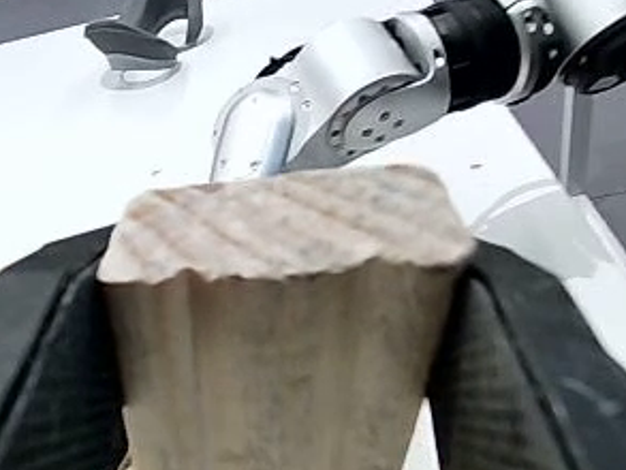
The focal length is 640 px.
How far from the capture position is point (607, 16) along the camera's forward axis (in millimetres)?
320

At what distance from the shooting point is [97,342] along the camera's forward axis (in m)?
0.073

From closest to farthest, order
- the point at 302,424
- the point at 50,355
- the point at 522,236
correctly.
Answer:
the point at 50,355
the point at 302,424
the point at 522,236

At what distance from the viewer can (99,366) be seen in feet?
0.240

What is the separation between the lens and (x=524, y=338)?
65mm

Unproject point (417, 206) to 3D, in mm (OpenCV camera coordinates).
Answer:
(13, -4, 79)

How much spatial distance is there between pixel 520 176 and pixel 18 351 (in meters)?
0.462

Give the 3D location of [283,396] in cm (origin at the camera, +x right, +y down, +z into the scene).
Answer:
(-0.4, 2.0, 8.1)

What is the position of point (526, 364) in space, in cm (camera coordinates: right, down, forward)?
(2.0, 1.2, 6.3)

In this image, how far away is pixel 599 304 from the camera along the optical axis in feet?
1.257

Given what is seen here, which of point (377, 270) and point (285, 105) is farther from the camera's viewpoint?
point (285, 105)

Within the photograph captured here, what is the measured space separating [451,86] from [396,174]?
26.2 centimetres

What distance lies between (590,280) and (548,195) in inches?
3.30

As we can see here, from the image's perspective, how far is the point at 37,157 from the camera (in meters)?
0.672

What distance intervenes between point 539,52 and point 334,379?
0.986ft

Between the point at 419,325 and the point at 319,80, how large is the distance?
0.254 metres

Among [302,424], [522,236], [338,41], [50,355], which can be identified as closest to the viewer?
[50,355]

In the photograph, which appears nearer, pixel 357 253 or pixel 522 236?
pixel 357 253

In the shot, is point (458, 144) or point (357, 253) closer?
point (357, 253)

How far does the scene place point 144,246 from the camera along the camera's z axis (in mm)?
74

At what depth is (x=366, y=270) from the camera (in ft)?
0.234

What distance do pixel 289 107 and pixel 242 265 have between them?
25.8 centimetres

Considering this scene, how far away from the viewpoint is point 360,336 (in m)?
0.076
